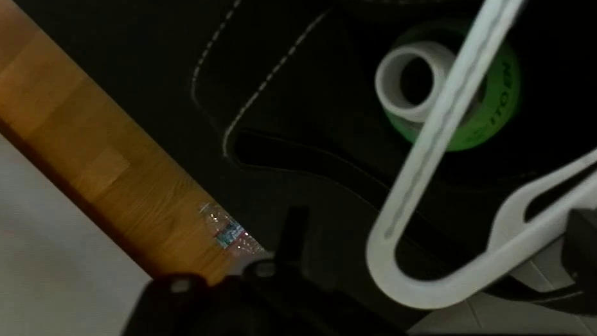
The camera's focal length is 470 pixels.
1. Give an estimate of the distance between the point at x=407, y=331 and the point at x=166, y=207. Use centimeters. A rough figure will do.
62 cm
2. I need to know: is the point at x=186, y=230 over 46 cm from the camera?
yep
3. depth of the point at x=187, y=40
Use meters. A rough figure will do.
0.46 m
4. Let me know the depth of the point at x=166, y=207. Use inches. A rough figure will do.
39 in
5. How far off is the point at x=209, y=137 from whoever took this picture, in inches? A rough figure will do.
19 in
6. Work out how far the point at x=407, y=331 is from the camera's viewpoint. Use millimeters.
538 mm
